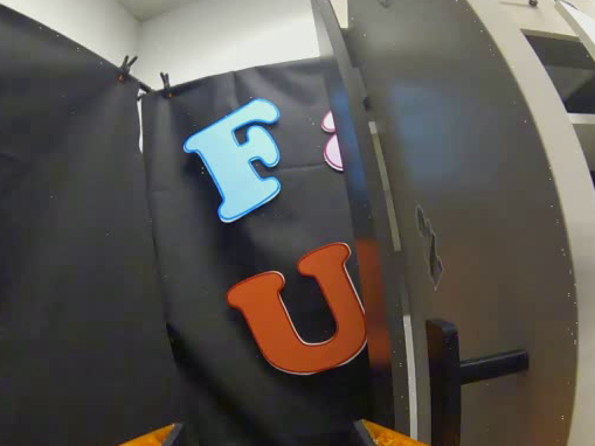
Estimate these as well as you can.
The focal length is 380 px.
Comparing how far the spot at pixel (4, 201) and the spot at pixel (108, 362) are from the camera, the farther is the spot at pixel (108, 362).
Comparing how far the spot at pixel (386, 444) and the spot at pixel (110, 432) are from the camera, the farther is the spot at pixel (110, 432).
Comparing how far the spot at pixel (251, 84) and the spot at pixel (80, 117) are from the camera, the farther is the spot at pixel (251, 84).
The spot at pixel (234, 32) appears at a camera distance of one hundred forty-four centimetres.
As the crow flies, the spot at pixel (4, 201) to the spot at pixel (386, 444) is sixty-eight centimetres.
